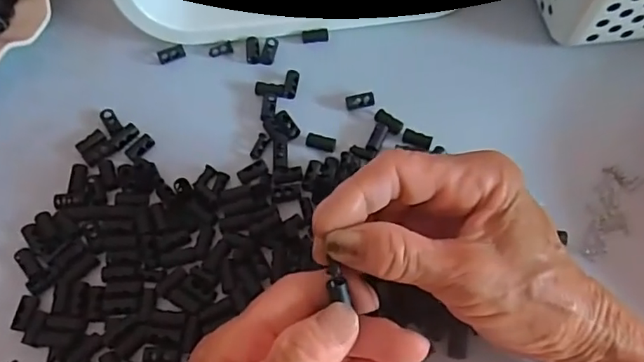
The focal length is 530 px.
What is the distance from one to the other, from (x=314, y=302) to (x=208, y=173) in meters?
0.127

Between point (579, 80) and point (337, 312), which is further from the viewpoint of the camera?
point (579, 80)

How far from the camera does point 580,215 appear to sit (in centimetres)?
30.5

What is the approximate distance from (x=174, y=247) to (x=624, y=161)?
0.886 ft

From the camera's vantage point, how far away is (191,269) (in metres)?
0.290

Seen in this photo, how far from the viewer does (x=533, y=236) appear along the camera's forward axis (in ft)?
0.692

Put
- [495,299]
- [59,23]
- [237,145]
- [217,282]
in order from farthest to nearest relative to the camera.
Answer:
[59,23]
[237,145]
[217,282]
[495,299]

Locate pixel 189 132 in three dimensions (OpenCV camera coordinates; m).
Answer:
(-0.084, -0.030, 0.336)

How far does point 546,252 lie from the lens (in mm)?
209

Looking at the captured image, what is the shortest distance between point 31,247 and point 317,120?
0.589 ft

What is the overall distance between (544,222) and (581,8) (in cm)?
17.6

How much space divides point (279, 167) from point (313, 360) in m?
0.142

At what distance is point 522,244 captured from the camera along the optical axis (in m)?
0.207

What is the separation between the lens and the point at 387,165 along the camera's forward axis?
0.710ft

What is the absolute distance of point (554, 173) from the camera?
320mm

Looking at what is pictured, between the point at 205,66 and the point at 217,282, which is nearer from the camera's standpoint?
the point at 217,282

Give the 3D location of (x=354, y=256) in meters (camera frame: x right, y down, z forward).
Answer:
(0.013, 0.030, 0.208)

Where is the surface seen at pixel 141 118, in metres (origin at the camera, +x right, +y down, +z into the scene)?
(-0.115, -0.040, 0.337)

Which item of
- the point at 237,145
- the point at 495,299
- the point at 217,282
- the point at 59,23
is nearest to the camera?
the point at 495,299

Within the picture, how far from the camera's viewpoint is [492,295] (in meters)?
0.198

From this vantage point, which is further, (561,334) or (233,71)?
(233,71)

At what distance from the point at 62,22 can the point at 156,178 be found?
0.479ft

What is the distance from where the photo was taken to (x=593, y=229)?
0.300 meters
